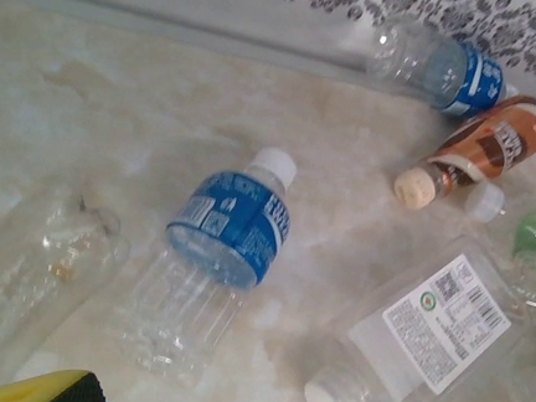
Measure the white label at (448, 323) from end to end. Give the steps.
Real size ≈ 5.9 cm
Edge pixels: (420, 286), (474, 358)
Size in the image = sqrt((474 - 420)^2 + (358 - 286)^2) = 90 px
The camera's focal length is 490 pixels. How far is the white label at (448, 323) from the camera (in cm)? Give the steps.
Distance from the camera = focal length * real size / size in the image = 490 * 5.9 / 90 = 32.1 cm
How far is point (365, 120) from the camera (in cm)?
43.8
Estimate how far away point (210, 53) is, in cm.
39.8
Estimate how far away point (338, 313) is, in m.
0.350
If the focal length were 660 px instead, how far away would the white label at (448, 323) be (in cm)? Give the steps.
Distance from the camera = focal length * real size / size in the image = 660 * 5.9 / 90 = 43.3 cm
